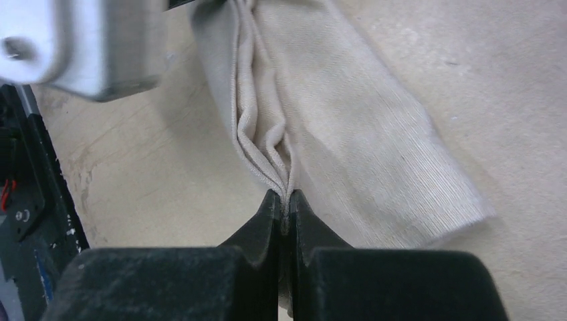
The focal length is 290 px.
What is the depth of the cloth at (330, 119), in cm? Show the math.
True span ~ 9.2 cm
Edge pixels: (260, 179), (388, 70)
Apparent span = sqrt((388 - 260)**2 + (179 - 70)**2) = 168 px
Distance = focal length * true span / apparent span = 290 * 9.2 / 168 = 15.9 cm
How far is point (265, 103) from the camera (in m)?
0.177
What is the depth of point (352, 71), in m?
0.167
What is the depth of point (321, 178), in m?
0.174
